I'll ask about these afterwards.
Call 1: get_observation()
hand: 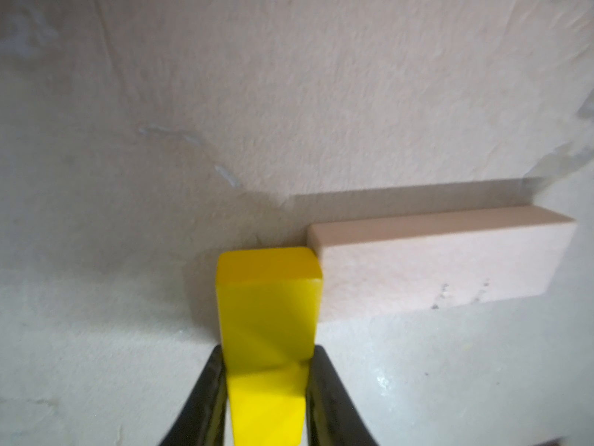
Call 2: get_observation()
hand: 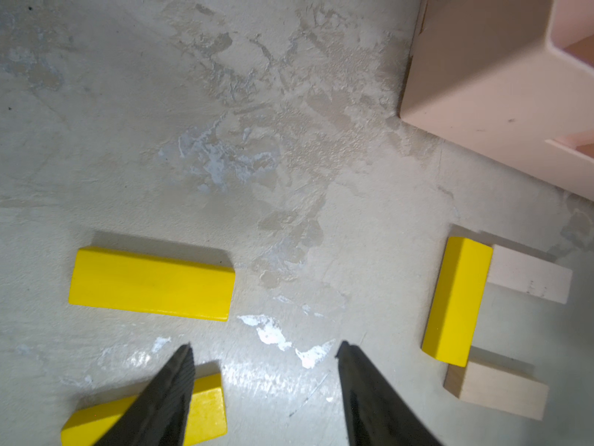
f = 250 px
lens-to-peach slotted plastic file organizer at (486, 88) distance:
14.5 cm
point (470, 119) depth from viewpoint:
17.7 cm
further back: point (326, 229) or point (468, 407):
Point (468, 407)
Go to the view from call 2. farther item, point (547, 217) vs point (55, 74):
Point (547, 217)
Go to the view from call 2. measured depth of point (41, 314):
13.7 cm
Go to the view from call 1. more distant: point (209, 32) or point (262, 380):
Point (262, 380)
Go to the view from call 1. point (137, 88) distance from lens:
6.0 cm
